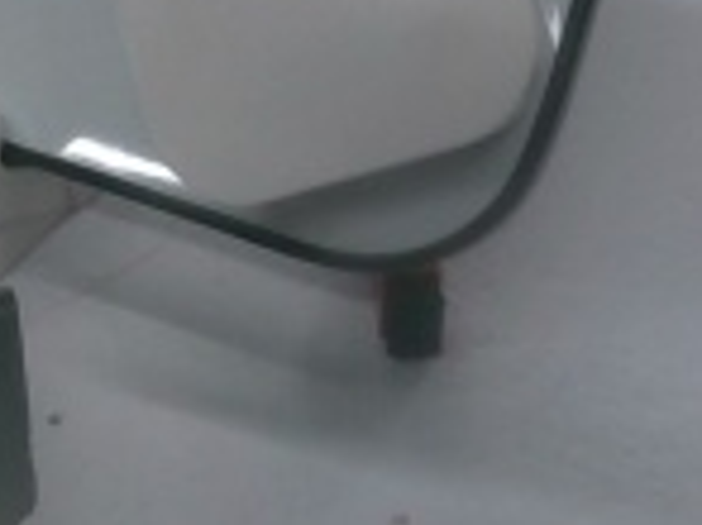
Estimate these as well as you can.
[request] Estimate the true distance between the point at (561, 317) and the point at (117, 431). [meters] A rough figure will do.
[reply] 0.09 meters
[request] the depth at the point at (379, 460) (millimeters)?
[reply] 178 millimeters
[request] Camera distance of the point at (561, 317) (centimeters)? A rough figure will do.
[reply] 20 centimeters
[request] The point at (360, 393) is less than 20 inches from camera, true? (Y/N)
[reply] Y
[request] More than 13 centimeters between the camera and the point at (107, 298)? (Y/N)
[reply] Y
